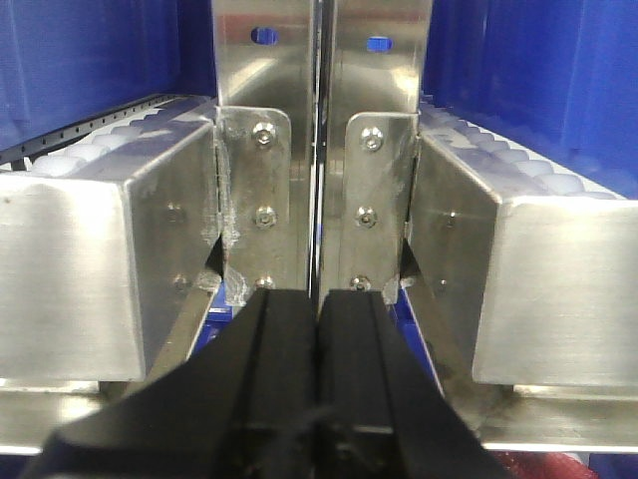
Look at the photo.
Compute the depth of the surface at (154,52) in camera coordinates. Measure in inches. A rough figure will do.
19 inches, roughly.

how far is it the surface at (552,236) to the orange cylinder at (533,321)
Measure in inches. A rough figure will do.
I don't see an orange cylinder.

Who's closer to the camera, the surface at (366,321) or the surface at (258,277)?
The closer one is the surface at (366,321).

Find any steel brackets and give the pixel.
(261,200)

